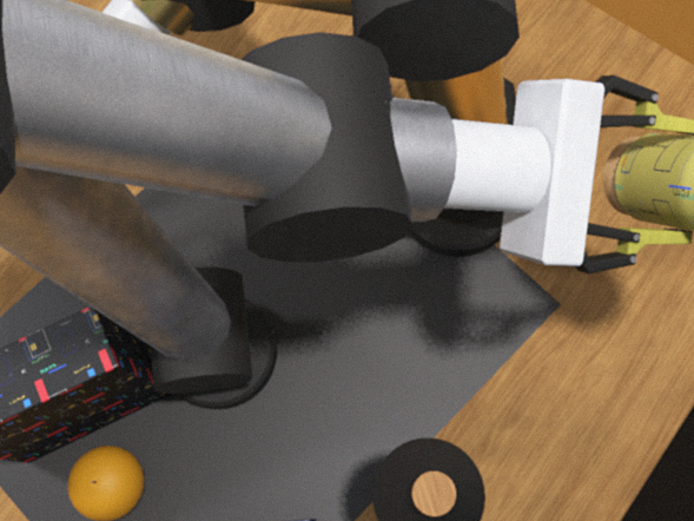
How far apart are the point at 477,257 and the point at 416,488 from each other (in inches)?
16.22

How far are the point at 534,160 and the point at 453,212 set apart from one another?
335 millimetres

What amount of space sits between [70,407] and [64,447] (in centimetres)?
15.2

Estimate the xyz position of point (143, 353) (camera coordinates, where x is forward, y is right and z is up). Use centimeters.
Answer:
(88.3, -20.9, -9.5)

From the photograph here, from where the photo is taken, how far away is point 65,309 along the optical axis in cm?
96.4

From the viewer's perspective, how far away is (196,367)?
30.33 inches

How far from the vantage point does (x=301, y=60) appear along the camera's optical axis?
0.457m

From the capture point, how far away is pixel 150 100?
0.360 metres

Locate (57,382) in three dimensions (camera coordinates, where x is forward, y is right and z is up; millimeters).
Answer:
(743, -250, -105)

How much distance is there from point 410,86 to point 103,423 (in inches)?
19.73

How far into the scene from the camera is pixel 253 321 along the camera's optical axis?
0.915 m

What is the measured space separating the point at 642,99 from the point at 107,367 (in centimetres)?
48.4

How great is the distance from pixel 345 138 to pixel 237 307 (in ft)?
1.287

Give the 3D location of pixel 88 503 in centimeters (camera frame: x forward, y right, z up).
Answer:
(84.2, -25.2, -23.8)

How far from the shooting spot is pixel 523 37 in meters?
1.034

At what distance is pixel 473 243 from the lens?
928 millimetres

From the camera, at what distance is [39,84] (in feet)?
1.056

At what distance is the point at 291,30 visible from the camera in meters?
1.051
